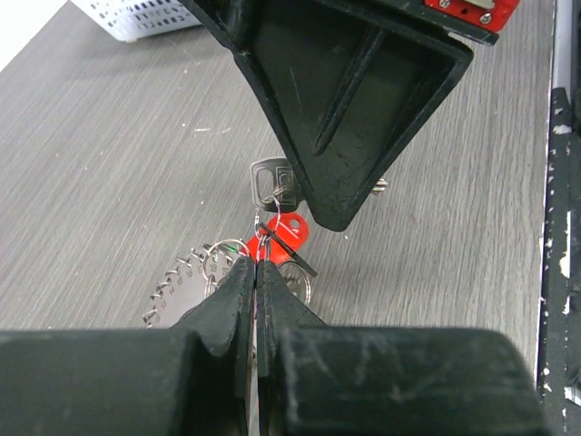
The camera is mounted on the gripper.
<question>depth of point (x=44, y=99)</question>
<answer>It's 47.4 centimeters away.</answer>
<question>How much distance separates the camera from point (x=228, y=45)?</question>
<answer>That's 11.1 centimeters.</answer>
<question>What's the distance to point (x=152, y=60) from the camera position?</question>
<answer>The camera is 45.2 centimeters from point (x=152, y=60).</answer>
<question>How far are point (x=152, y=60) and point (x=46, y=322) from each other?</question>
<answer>31.6 centimeters or so.</answer>
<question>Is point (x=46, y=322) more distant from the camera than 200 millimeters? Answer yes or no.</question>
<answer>yes</answer>
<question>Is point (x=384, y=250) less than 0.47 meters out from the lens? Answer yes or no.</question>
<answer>yes</answer>
